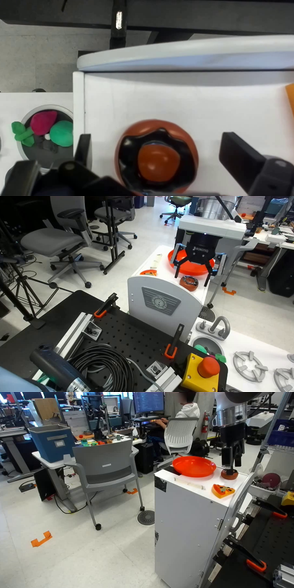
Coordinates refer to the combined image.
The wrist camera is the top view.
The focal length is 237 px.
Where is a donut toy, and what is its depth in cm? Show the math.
Location: (158, 161)
Edges: (114, 158), (197, 154)
Span in the image = √((197 - 114)² + (158 - 154)²) = 83 px
True span ≈ 5.8 cm
Depth = focal length × true span / span in the image = 237 × 5.8 / 83 = 16.6 cm
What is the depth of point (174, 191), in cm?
16.8
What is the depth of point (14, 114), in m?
0.58
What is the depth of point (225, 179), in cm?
18.9
